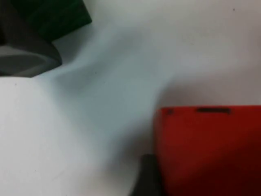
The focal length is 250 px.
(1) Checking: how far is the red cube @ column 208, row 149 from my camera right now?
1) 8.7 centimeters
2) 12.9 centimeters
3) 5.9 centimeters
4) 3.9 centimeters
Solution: 1) 8.7 centimeters
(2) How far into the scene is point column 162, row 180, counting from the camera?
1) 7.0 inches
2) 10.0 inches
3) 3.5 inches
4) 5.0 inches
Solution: 3) 3.5 inches
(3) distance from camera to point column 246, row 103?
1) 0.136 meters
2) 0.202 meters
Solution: 1) 0.136 meters
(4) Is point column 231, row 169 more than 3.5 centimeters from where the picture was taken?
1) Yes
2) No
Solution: 1) Yes
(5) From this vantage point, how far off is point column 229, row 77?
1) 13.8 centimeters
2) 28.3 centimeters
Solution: 1) 13.8 centimeters
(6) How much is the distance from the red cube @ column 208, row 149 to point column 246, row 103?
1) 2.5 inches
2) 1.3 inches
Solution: 1) 2.5 inches
